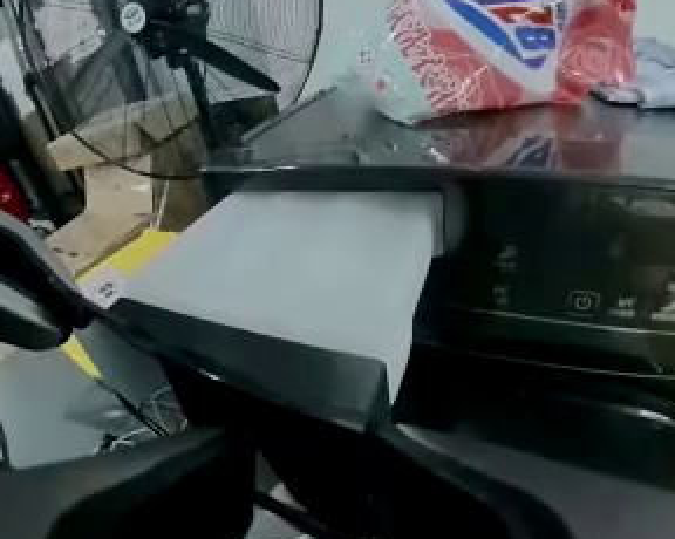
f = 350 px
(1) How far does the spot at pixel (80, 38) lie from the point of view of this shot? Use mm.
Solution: 1373 millimeters.
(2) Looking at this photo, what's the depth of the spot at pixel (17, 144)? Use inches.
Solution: 78.2 inches.
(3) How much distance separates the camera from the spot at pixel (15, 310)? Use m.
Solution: 0.147 meters.
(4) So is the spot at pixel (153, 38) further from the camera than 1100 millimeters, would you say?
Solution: Nope.
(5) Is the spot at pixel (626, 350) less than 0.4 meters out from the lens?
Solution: Yep.
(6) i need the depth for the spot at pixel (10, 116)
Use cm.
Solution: 190.1 centimeters.
